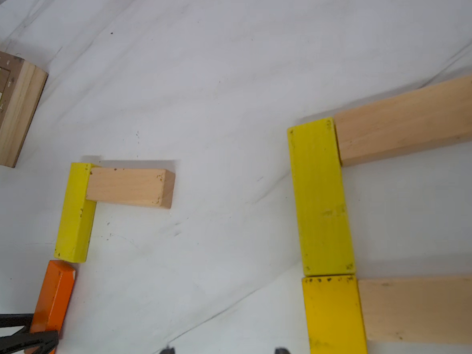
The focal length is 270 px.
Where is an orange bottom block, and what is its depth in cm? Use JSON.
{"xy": [61, 272], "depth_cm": 24.7}
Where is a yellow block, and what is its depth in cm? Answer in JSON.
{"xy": [317, 174], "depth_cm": 16.5}
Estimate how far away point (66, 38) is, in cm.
32.5
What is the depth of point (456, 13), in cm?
15.7
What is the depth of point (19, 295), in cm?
29.7
